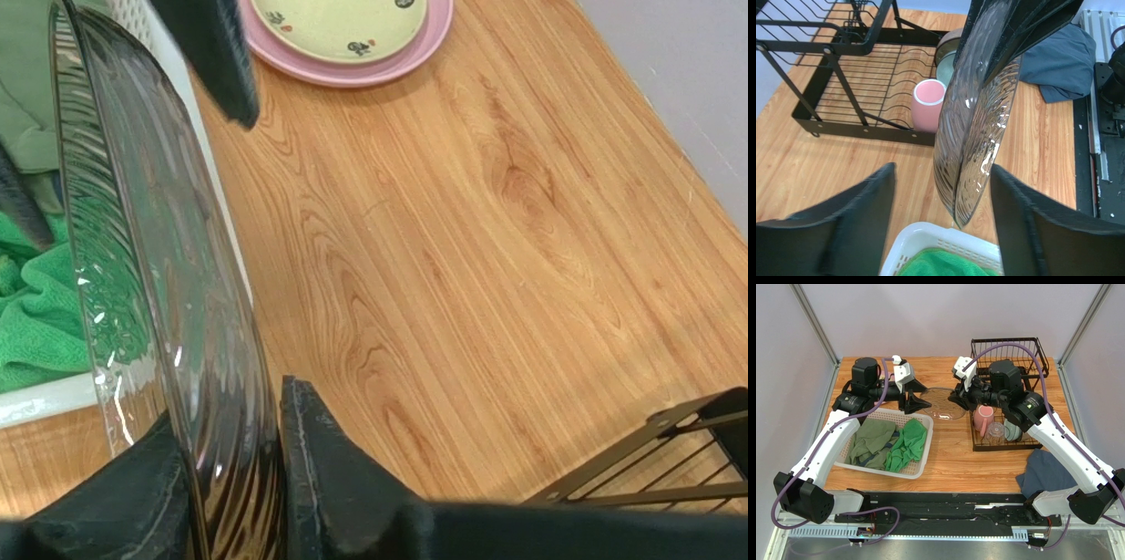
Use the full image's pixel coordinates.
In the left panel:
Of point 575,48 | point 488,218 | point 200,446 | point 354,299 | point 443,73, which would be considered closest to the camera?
point 200,446

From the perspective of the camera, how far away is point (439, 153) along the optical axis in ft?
1.958

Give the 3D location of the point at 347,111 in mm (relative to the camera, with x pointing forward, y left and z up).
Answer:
(587, 24, 135)

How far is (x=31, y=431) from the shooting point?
0.427m

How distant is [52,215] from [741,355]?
0.520 metres

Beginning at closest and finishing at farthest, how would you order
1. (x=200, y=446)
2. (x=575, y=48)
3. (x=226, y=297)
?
1. (x=200, y=446)
2. (x=226, y=297)
3. (x=575, y=48)

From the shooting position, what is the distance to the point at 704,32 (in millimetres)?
611

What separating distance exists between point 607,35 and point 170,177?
0.637 meters

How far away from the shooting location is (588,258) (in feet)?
1.958

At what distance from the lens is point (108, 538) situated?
2.57 inches

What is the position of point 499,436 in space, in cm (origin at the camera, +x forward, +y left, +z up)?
(51.9, -8.5, -11.0)

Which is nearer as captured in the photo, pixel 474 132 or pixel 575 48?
pixel 474 132

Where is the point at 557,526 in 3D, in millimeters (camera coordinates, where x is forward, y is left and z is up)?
(36, -9, -12)

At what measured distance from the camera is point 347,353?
509 mm

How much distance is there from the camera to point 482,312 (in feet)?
1.813

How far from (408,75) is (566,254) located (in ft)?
0.636

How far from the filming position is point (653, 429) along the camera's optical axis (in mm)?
501

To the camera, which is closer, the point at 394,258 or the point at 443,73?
the point at 394,258

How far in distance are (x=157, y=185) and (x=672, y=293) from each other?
1.801 feet

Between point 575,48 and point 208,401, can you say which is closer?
point 208,401

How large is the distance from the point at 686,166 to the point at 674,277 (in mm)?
109

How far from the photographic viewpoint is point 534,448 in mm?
523

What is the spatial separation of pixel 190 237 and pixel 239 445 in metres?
0.039
